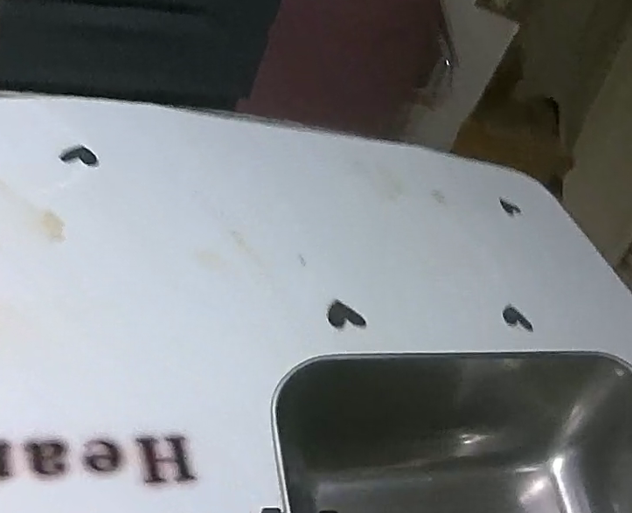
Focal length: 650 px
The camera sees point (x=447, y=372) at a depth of 20.7 centimeters.
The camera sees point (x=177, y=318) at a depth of 36.8 centimeters.
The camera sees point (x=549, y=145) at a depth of 285.3 centimeters.
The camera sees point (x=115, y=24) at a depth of 82.5 centimeters.
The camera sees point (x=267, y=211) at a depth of 48.6 centimeters.
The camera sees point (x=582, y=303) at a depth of 57.1 centimeters.
